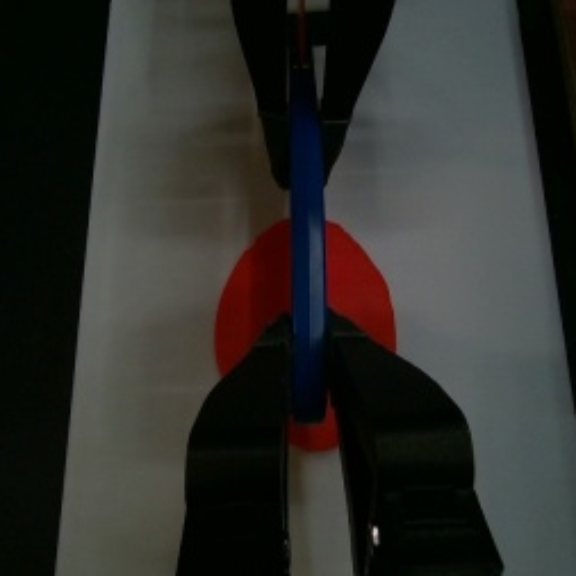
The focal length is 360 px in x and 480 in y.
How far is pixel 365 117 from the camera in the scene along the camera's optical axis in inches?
8.56

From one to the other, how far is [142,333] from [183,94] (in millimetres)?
116

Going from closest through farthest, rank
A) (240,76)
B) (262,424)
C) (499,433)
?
(262,424) < (499,433) < (240,76)

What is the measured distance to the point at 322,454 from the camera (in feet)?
0.580

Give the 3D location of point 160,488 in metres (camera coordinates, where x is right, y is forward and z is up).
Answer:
(-0.063, 0.178, -0.075)

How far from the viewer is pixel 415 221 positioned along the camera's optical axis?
202 millimetres

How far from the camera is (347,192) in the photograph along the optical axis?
0.207 m

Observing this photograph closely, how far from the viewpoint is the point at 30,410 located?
18.7 centimetres

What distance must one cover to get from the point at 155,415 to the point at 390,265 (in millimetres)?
139

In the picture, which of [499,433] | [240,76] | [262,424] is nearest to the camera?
[262,424]

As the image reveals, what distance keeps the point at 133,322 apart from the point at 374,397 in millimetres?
154

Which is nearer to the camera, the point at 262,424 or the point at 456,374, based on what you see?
the point at 262,424

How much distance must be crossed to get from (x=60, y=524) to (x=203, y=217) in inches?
5.42

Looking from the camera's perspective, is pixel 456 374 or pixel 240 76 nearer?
pixel 456 374

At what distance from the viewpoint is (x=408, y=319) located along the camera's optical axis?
0.190 meters

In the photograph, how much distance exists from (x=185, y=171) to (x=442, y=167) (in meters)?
0.153

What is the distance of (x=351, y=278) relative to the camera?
0.626 feet

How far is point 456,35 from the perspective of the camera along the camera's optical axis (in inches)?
8.98

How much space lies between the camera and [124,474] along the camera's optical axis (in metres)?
0.180

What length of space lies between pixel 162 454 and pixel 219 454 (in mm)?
125

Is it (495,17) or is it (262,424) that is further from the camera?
(495,17)

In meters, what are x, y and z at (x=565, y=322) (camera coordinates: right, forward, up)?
(0.147, 0.186, -0.014)

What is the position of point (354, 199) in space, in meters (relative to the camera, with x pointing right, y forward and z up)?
(0.038, 0.206, 0.038)
